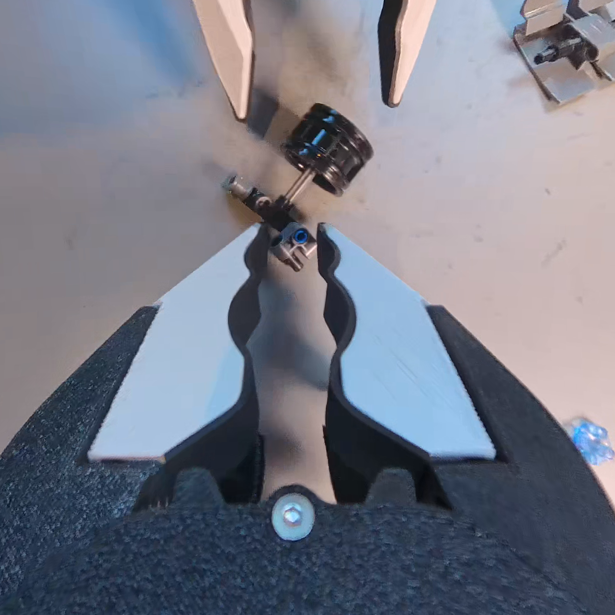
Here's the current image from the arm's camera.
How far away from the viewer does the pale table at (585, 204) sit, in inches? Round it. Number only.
7
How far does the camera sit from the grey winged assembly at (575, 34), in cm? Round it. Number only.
17
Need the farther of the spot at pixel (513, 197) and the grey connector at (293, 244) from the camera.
spot at pixel (513, 197)
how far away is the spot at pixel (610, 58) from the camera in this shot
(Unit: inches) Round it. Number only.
7
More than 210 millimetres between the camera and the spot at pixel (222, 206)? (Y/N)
N
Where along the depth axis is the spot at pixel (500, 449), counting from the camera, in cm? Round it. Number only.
7
